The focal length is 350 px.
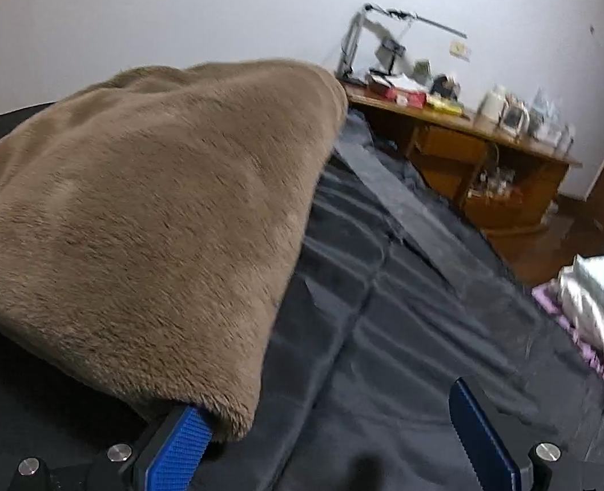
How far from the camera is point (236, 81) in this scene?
21.5 centimetres

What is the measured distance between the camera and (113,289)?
102mm

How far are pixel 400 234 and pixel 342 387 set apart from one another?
15.8 centimetres

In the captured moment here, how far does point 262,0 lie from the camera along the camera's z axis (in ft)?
4.429

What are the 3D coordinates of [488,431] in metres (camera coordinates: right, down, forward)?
(0.049, 0.049, 0.074)

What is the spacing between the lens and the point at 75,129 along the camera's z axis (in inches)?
7.17

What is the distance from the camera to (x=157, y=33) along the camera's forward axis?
4.279 feet

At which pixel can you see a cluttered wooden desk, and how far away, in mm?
(491, 140), 1542 mm

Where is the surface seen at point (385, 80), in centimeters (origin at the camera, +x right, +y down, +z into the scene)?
(38.7, -81.7, 155.4)

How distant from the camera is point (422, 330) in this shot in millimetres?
203

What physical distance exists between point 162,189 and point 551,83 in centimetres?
280.2

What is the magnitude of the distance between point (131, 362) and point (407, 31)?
6.578 feet

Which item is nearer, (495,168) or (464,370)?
(464,370)

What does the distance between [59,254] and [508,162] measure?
2.341 meters

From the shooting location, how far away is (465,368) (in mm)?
182

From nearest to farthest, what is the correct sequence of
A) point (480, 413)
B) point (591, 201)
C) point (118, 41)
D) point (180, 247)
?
point (480, 413)
point (180, 247)
point (118, 41)
point (591, 201)

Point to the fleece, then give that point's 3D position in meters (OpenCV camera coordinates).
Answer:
(148, 225), at (-0.054, -0.008, 0.116)

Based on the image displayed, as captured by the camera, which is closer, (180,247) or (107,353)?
(107,353)

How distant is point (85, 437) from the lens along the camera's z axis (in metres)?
0.118
